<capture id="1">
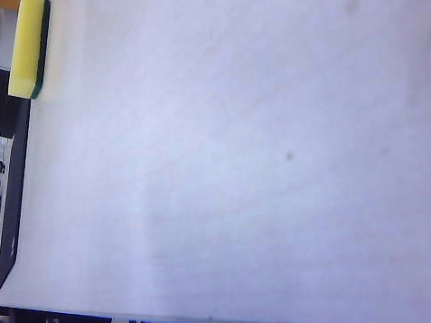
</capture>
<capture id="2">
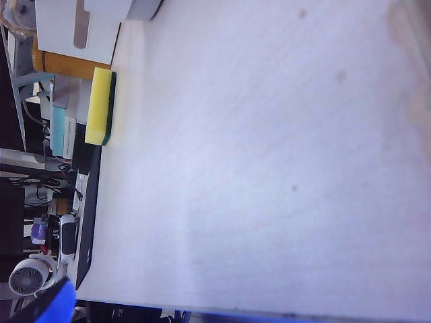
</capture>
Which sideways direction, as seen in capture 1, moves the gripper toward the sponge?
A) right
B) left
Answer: B)
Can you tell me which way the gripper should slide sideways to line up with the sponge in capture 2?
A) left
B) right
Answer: A)
